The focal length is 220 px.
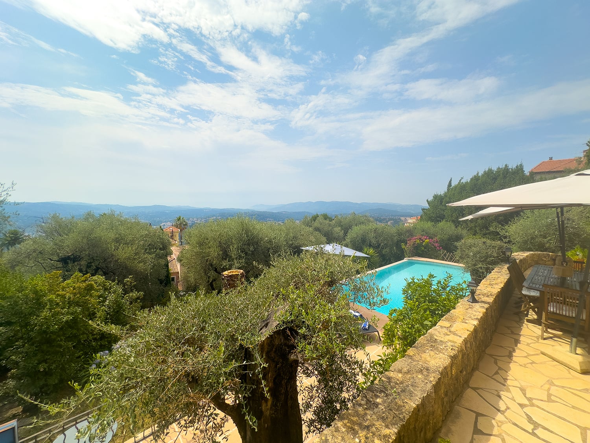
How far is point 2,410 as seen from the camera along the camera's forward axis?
6.32 meters

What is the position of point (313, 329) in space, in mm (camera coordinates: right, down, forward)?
(209, 1211, 2496)

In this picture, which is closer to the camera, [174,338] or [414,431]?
[414,431]

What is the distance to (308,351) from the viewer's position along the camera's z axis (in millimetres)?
2297

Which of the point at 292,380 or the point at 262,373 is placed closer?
the point at 262,373

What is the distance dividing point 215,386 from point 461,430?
263 centimetres

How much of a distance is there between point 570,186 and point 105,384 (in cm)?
626

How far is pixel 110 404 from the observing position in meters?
1.91

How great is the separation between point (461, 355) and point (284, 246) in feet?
36.7

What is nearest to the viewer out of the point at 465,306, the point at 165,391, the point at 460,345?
the point at 165,391

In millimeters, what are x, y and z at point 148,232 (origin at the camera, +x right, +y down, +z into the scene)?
(-9325, 699, 14156)

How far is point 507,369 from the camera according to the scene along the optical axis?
3314mm

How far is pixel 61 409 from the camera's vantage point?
6.00 feet

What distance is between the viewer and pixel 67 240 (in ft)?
34.9

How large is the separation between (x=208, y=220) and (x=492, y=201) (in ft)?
51.2

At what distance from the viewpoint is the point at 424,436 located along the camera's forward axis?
218 cm

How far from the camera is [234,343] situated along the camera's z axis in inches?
94.1

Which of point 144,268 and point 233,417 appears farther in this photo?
point 144,268

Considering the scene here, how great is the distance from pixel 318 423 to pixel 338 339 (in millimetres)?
1251

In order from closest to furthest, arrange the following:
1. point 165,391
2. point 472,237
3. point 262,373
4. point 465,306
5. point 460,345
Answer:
point 165,391 < point 262,373 < point 460,345 < point 465,306 < point 472,237

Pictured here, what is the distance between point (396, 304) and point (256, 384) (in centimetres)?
1277

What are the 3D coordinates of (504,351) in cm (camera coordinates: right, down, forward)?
(351, 218, 374)

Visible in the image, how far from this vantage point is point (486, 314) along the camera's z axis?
150 inches
